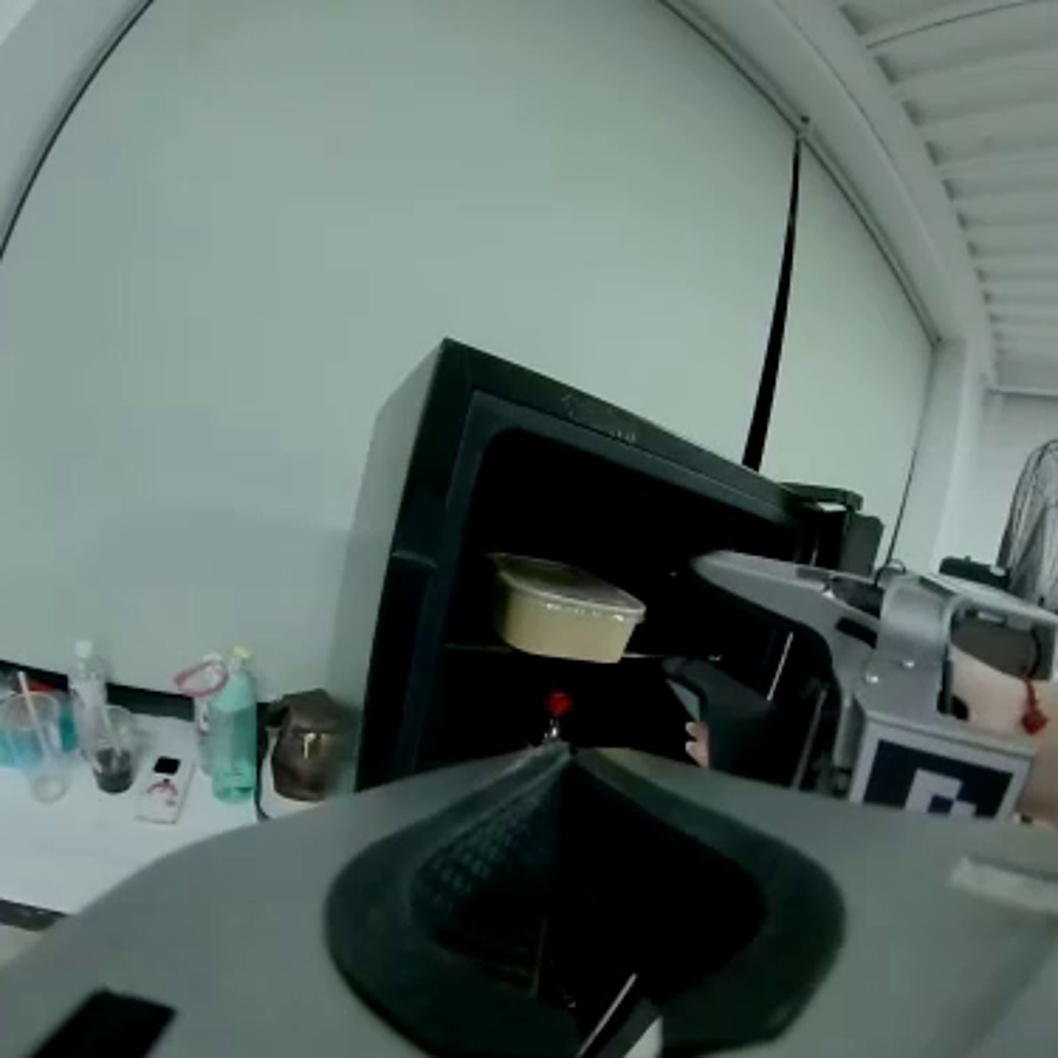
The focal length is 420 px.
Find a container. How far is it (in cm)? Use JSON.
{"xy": [554, 610], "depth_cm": 29.4}
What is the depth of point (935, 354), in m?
2.121
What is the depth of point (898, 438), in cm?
191.5
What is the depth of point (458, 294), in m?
0.710
